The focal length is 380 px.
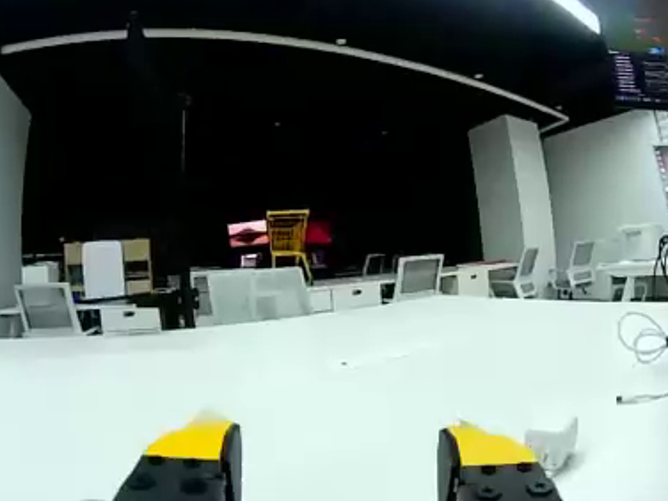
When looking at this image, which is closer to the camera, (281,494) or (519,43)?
(281,494)

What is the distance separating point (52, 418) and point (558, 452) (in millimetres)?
536

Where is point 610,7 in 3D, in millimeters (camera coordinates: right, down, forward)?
(697, -607, 597)

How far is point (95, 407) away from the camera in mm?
396

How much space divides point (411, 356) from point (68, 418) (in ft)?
1.755

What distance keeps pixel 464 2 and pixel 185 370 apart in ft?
9.831

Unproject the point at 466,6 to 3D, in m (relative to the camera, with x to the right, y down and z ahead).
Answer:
(1.038, -1.903, 2.347)

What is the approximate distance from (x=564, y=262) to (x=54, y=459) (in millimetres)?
5340

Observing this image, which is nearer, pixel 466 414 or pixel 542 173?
pixel 466 414

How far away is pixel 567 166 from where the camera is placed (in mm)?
4287

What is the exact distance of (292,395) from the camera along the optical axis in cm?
46.7

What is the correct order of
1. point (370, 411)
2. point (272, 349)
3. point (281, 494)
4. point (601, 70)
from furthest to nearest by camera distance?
point (601, 70)
point (272, 349)
point (370, 411)
point (281, 494)

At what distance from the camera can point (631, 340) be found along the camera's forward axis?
45.4 centimetres

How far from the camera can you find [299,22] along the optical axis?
2.446 m

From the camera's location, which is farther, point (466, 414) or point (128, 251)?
point (128, 251)

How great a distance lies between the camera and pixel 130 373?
1.888 ft

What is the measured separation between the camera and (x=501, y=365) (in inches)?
19.32

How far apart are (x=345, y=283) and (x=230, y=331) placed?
1761mm

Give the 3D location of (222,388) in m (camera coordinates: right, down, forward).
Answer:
(-0.160, 0.200, 0.502)

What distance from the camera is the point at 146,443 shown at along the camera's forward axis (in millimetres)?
311

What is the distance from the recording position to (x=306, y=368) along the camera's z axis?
59.2 cm

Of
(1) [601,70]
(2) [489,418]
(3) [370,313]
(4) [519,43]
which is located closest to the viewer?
(2) [489,418]

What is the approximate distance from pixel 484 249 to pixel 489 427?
4414 mm
